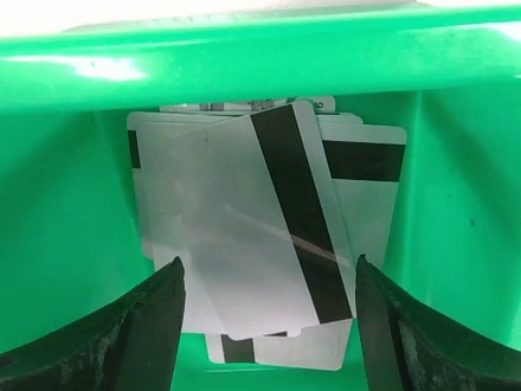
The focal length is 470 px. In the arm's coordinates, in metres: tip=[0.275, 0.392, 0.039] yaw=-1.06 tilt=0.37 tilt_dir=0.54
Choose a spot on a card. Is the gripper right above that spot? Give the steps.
Card: at (249, 198)
Spot straight below the gripper: (270, 243)
Gap right in the picture: about -0.007 m
Gap up in the picture: about 0.019 m
Picture right, in the arm's axes = (cos(yaw), sin(yaw)) = (cos(-1.06), sin(-1.06)) = (0.489, -0.872)
Picture up, in the arm's axes = (-sin(yaw), cos(yaw)) = (0.872, 0.489)
Move = gap right * picture right + gap up * picture up = -0.007 * (0.489, -0.872) + 0.019 * (0.872, 0.489) = (0.013, 0.015) m
Target = tip + move = (0.275, 0.392) + (0.013, 0.015) = (0.288, 0.407) m
Distance to move = sqrt(0.013^2 + 0.015^2) = 0.01985 m
Lined up (within 0.02 m)? 0.01985 < 0.02, so yes
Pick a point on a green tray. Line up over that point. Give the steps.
Green tray: at (506, 96)
Spot straight below the gripper: (270, 243)
Gap right in the picture: about 0.053 m
Gap up in the picture: about 0.063 m
Picture right, in the arm's axes = (cos(yaw), sin(yaw)) = (cos(-1.06), sin(-1.06)) = (0.489, -0.872)
Picture up, in the arm's axes = (-sin(yaw), cos(yaw)) = (0.872, 0.489)
Move = gap right * picture right + gap up * picture up = 0.053 * (0.489, -0.872) + 0.063 * (0.872, 0.489) = (0.081, -0.015) m
Target = tip + move = (0.275, 0.392) + (0.081, -0.015) = (0.356, 0.377) m
Distance to move = sqrt(0.081^2 + (-0.015)^2) = 0.082 m
Lined up already (within 0.02 m)? 0.082 >= 0.02, so no
